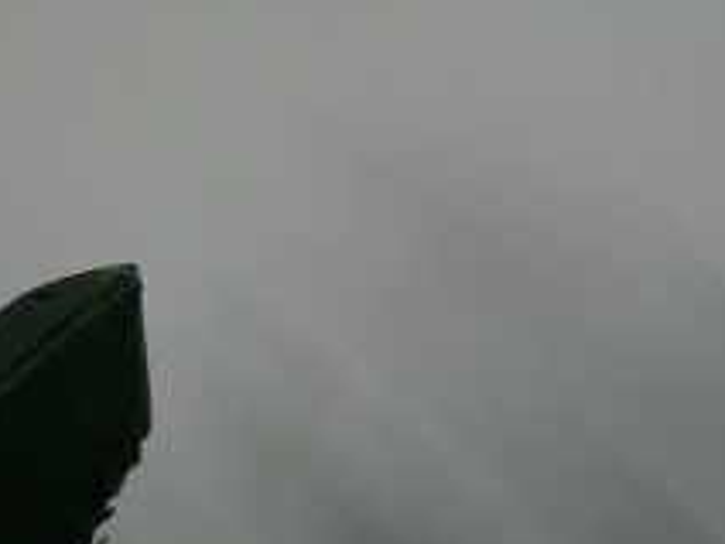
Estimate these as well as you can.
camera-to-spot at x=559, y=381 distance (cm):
13.9
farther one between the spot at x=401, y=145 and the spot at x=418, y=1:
spot at x=418, y=1
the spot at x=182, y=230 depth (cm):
17.3
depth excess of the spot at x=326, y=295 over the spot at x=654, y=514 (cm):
3.4
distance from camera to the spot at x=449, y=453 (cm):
13.5
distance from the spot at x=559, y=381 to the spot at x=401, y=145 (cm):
7.0
